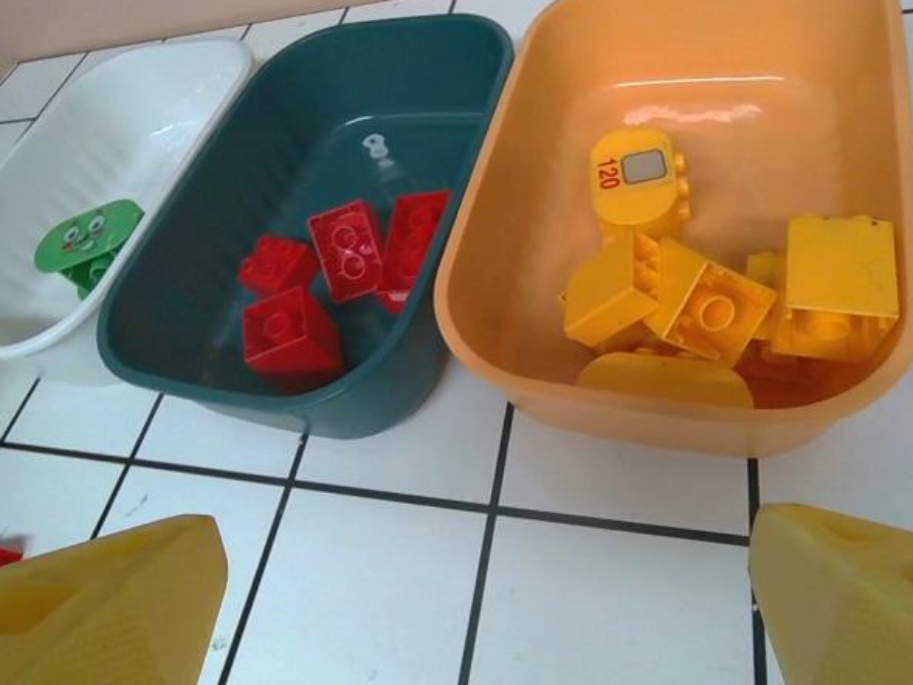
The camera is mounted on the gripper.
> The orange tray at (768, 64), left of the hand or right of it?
Right.
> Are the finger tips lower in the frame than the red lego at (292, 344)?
Yes.
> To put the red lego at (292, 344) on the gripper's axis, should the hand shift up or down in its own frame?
Down.
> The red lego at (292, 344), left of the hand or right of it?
Left.
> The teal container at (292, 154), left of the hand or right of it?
Left.
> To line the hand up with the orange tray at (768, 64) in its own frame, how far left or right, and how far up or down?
0.158 metres right, 0.050 metres up.
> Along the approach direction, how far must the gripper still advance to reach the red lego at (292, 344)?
Approx. 0.171 metres.
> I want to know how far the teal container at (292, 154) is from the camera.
Approx. 0.390 metres.
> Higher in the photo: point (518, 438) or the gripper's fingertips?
Point (518, 438).
